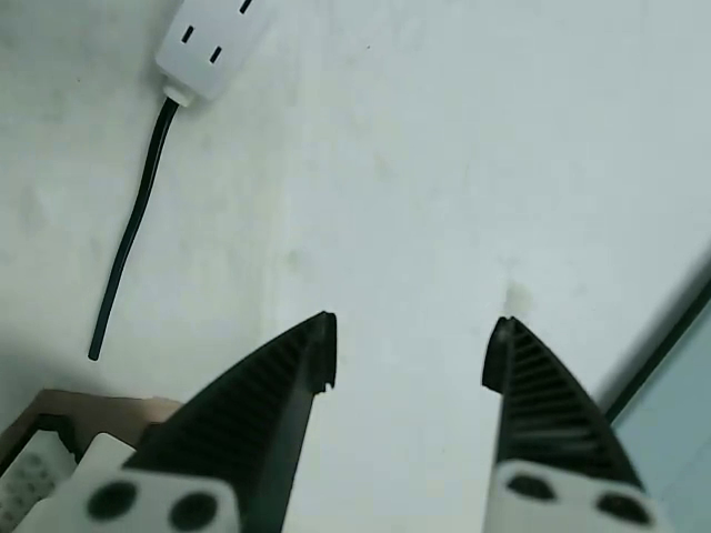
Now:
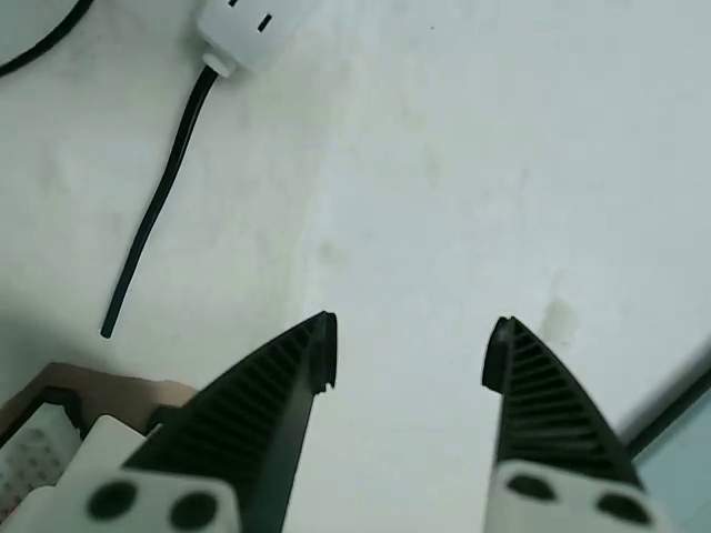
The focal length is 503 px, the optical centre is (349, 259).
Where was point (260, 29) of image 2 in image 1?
[212, 61]
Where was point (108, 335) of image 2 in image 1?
[95, 358]
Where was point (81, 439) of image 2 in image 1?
[77, 462]
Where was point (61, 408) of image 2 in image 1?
[55, 433]
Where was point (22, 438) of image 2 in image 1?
[20, 464]
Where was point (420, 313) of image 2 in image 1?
[389, 310]
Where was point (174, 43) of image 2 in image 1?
[136, 80]
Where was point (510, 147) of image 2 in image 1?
[453, 148]
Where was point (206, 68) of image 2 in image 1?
[167, 100]
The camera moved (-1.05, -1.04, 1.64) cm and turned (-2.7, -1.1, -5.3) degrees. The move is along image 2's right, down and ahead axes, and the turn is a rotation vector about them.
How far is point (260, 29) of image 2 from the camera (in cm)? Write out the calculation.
Match in image 1: (212, 61)
Lens distortion: small
Corrected for the turn = (212, 61) rotated by (2.7, 1.1, 5.3) degrees = (240, 22)
Disparity in x = 240 - 260 = -20 px
Pixels from centre = 240 - 349 = -109 px
Depth = (focal length * move right - pixels from centre * move ahead) / disparity = (503 * (-1.05) - (-109) * 1.64) / (-20) = (-528.15 - (-178.76)) / (-20) = -349.39 / (-20) = 17.5 cm
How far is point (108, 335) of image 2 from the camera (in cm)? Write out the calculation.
Match in image 1: (95, 358)
Lens distortion: small
Corrected for the turn = (95, 358) rotated by (2.7, 1.1, 5.3) degrees = (102, 310)
Disparity in y = 310 - 335 = -25 px
Pixels from centre = 310 - 259 = 51 px
Depth = (focal length * move down - pixels from centre * move ahead) / disparity = (503 * (-1.04) - 51 * 1.64) / (-25) = (-523.12 - 83.64) / (-25) = -606.76 / (-25) = 24.3 cm
